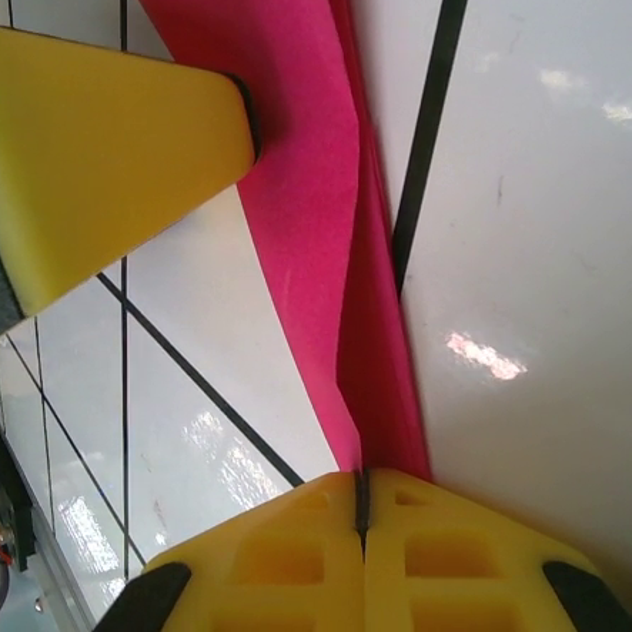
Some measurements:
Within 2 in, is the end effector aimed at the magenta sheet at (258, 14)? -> No
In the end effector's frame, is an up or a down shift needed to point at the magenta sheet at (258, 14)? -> Up
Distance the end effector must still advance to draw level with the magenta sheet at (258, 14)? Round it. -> 3 cm
